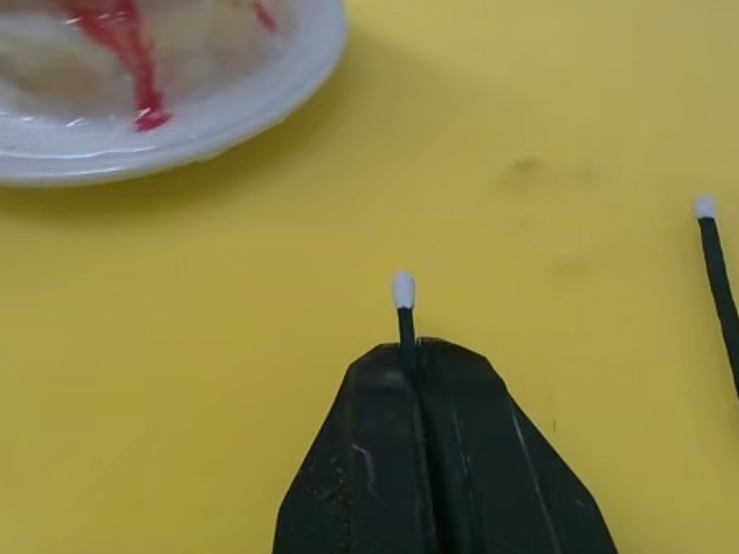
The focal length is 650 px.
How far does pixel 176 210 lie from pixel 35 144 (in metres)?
0.033

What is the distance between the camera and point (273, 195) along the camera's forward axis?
144 millimetres

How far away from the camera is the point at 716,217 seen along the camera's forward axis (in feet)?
0.454

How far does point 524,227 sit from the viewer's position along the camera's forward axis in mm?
136

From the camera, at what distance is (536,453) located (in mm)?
71

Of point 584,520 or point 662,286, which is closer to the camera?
point 584,520

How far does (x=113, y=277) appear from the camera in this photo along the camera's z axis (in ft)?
0.415

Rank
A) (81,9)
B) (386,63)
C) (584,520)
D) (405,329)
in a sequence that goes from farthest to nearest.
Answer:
(386,63) > (81,9) > (405,329) > (584,520)

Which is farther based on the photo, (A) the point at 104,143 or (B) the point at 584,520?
(A) the point at 104,143

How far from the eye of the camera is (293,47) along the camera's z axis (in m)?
0.163

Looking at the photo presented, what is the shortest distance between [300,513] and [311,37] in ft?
0.439

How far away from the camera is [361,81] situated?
176 millimetres

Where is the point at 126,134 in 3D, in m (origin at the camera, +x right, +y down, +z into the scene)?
(-0.053, -0.031, 0.139)

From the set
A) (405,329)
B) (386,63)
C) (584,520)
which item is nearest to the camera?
(584,520)

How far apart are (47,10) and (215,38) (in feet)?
0.113

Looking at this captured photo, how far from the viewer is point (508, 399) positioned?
0.264 ft

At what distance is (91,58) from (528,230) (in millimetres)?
98

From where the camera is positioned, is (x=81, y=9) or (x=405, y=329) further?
(x=81, y=9)

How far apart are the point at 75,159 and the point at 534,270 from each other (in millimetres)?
98

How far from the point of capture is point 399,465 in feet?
0.222

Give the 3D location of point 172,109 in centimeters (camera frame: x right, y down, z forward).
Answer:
(-4.4, -3.7, 14.5)

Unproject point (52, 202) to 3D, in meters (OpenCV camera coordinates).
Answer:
(-0.071, -0.016, 0.142)
